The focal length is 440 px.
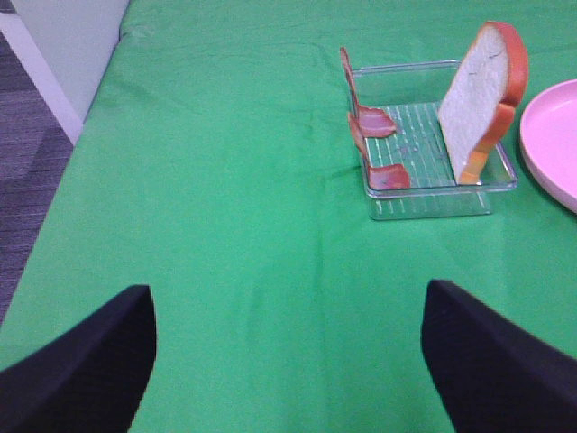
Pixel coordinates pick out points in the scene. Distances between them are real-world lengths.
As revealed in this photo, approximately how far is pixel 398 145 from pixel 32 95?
192.8 centimetres

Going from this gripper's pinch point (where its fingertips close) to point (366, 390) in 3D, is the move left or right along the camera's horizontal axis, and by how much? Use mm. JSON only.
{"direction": "right", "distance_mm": 61}

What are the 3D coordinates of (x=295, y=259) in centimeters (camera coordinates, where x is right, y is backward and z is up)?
(0.8, -42.1, -5.9)

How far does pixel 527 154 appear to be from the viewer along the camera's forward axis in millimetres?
442

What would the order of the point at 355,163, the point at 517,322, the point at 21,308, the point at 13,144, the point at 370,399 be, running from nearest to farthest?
1. the point at 370,399
2. the point at 517,322
3. the point at 21,308
4. the point at 355,163
5. the point at 13,144

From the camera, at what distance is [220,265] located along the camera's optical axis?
1.389ft

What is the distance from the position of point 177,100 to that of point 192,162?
0.120 metres

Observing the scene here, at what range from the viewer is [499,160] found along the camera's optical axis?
421 mm

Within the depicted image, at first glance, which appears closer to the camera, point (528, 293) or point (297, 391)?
point (297, 391)

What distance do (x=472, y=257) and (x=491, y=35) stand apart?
0.661 ft

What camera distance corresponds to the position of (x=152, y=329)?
0.389 feet

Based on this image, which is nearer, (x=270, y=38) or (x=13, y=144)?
(x=270, y=38)

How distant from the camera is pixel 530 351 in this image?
8.3cm

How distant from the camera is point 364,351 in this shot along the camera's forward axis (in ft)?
1.188

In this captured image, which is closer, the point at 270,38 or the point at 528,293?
the point at 528,293

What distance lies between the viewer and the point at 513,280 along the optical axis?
39.0cm

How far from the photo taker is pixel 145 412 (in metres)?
0.347

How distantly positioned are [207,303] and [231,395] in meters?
0.082

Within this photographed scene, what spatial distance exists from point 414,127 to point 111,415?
48.2cm

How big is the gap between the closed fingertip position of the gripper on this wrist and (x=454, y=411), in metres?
0.046

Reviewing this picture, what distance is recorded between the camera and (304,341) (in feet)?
1.219

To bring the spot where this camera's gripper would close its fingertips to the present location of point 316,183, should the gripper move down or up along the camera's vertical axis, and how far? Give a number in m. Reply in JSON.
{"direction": "up", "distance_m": 0.046}

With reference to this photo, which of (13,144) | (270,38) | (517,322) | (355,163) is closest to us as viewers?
(517,322)

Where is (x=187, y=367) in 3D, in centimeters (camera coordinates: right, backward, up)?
(-8.1, -36.6, -14.0)

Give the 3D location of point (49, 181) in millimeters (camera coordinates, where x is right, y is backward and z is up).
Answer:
(-851, -1606, 54)

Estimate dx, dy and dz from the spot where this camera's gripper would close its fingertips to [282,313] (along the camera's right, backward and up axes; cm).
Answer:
(-0.4, -26.8, -7.0)

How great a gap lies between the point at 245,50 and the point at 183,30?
123 mm
